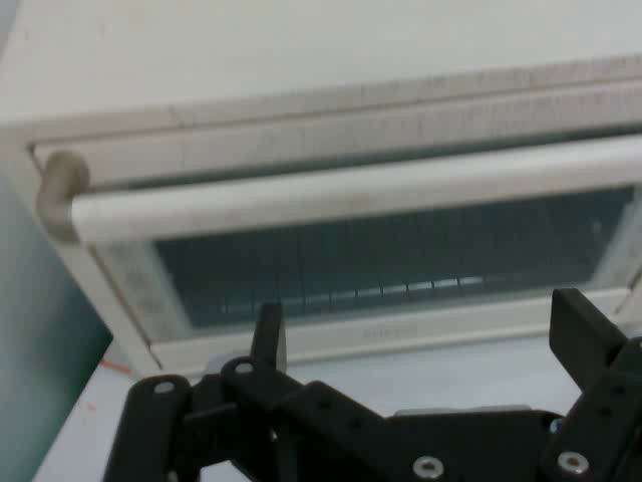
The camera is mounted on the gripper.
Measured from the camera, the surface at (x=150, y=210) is 282 millimetres away.
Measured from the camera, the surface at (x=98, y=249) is 384 millimetres away.
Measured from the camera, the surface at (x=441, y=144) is 320 millimetres away.
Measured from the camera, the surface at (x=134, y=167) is 314 millimetres away.
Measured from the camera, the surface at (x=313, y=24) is 320 millimetres away.
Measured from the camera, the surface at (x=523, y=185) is 299 millimetres away.
